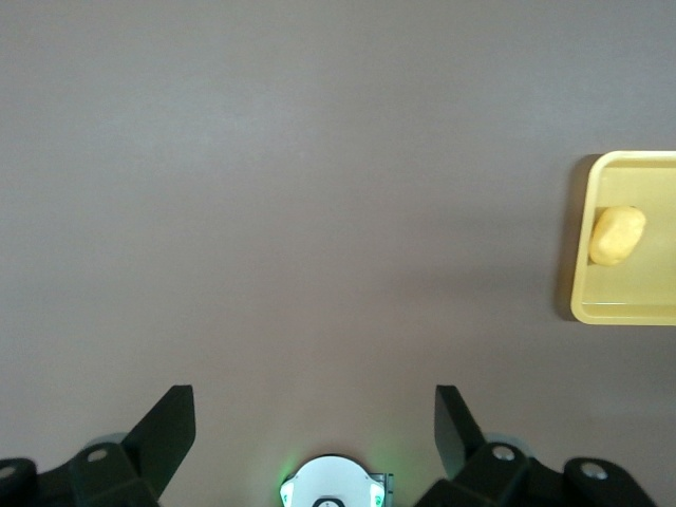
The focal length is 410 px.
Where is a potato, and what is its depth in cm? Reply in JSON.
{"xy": [620, 224], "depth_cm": 58.4}
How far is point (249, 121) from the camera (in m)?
0.608
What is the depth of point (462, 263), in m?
0.641
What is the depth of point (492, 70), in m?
0.578
